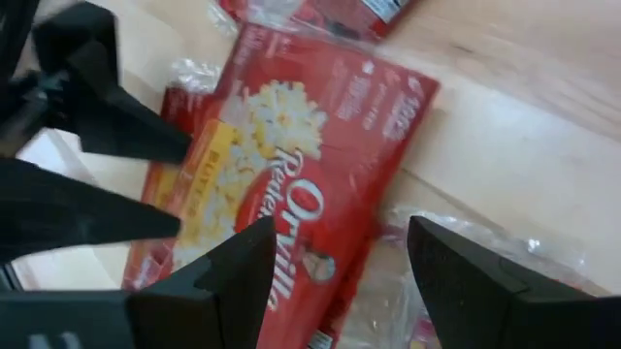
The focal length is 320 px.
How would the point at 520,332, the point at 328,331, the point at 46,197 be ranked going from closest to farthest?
the point at 520,332 < the point at 46,197 < the point at 328,331

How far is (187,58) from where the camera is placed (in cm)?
22.6

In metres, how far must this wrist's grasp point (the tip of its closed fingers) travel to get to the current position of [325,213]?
0.028

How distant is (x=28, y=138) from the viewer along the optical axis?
15.2cm

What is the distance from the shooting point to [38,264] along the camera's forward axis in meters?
0.323

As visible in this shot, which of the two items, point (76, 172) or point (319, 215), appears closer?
point (319, 215)

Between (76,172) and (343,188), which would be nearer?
(343,188)

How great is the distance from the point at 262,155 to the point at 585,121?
13.0cm

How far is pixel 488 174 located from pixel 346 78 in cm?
7.2

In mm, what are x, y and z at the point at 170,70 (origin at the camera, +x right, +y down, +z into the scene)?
(-105, -79, 235)

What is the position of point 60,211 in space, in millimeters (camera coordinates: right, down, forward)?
(-88, 13, 109)

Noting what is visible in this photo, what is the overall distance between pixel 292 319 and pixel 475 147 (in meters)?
0.110

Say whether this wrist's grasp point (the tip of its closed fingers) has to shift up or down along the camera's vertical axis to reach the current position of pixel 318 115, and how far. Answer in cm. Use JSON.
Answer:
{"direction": "up", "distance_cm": 4.5}

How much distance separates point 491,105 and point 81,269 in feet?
1.114

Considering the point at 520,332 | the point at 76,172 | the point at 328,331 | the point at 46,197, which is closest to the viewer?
the point at 520,332

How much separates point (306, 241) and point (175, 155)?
0.278 ft

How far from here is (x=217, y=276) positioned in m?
0.064

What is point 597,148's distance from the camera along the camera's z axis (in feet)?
0.369

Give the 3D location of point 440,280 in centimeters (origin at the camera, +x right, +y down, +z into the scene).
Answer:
(3.4, 2.8, 8.3)

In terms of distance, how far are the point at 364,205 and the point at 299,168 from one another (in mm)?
33

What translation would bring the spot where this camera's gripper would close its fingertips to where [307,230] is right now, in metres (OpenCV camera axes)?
(-0.012, 0.005, 0.030)

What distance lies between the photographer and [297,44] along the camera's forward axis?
146mm

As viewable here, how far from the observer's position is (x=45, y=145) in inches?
13.09

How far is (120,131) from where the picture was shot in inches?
6.24

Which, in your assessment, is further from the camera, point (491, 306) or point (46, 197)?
point (46, 197)

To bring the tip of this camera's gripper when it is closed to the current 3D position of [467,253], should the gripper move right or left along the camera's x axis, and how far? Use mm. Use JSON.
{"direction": "right", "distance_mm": 27}

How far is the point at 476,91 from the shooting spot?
134 millimetres
